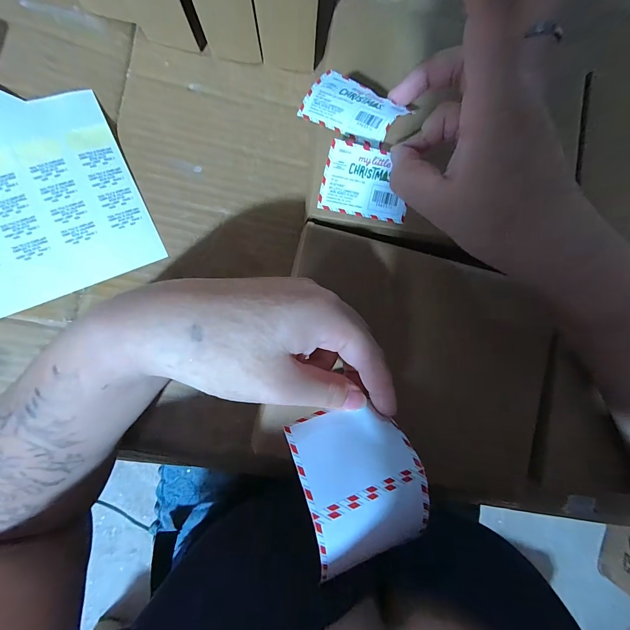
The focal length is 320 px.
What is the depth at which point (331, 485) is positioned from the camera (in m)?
0.17

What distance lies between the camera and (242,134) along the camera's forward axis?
0.26 metres

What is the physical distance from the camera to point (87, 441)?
0.580 feet

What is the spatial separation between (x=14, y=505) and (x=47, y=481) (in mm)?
22

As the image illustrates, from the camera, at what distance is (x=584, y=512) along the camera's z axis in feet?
0.97

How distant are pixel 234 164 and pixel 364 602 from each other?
0.32 m

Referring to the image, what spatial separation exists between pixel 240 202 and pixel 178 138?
68mm

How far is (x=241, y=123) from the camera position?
0.846 ft

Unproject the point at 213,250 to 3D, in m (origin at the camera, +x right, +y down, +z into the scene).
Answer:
(-0.080, -0.051, 0.251)

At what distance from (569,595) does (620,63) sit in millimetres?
1510

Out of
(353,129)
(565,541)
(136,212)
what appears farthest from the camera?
(565,541)

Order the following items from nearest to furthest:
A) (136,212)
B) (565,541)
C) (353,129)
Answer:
(353,129) < (136,212) < (565,541)

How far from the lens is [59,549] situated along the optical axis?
0.21 m

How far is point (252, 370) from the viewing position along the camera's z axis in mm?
138

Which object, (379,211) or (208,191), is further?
(208,191)

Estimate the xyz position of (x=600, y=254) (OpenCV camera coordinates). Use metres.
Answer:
(0.167, -0.035, 0.185)

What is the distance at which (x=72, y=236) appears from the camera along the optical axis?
0.23 meters

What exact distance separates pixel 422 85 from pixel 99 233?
0.795 feet

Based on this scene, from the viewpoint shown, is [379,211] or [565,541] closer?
[379,211]

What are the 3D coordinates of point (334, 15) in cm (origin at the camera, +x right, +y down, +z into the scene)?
(1.4, -21.6, 22.8)

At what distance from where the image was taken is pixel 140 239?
243mm

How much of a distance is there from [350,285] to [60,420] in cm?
18.0

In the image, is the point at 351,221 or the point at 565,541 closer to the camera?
the point at 351,221
